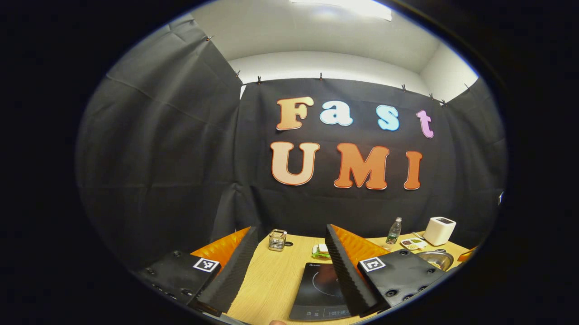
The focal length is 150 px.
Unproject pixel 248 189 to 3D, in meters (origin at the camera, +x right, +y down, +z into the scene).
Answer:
(-0.278, 0.189, 0.965)

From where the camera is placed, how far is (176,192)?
465 mm

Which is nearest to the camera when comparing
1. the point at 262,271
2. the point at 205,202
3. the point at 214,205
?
the point at 262,271

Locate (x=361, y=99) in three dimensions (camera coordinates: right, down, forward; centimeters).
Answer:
(54.8, -55.5, 87.6)

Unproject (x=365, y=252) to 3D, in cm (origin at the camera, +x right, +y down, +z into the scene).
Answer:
(5.8, 7.4, 7.9)

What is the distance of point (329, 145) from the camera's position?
88.2 cm

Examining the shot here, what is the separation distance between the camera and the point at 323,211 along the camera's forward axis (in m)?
0.847

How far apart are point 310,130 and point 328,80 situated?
0.551 meters

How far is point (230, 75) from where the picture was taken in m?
0.808

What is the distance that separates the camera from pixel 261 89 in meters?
1.040

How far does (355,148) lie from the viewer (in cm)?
84.1

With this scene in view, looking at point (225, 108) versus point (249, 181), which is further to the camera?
point (249, 181)

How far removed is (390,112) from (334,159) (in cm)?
63.5

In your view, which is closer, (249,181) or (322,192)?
(322,192)

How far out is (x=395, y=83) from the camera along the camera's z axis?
88.3cm

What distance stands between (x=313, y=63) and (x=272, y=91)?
1.820 ft

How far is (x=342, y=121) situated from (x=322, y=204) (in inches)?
24.93

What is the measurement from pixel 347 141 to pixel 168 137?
971 mm

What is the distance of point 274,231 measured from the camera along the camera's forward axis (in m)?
0.659

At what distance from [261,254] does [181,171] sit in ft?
1.803

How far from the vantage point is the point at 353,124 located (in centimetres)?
86.8

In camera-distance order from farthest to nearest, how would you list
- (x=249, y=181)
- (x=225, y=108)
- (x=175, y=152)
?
(x=249, y=181) > (x=225, y=108) > (x=175, y=152)
